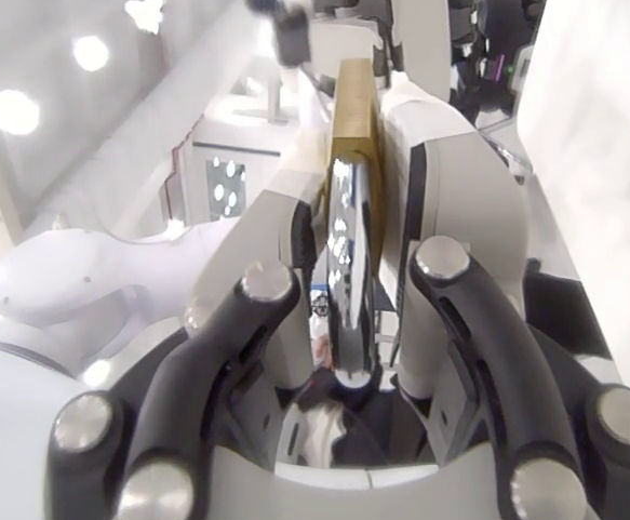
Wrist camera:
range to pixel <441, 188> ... 9 cm
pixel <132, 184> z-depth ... 493 cm
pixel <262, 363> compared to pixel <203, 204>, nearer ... pixel <262, 363>
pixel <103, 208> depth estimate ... 474 cm
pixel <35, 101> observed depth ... 406 cm
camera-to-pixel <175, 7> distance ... 521 cm
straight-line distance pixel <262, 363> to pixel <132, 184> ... 519 cm
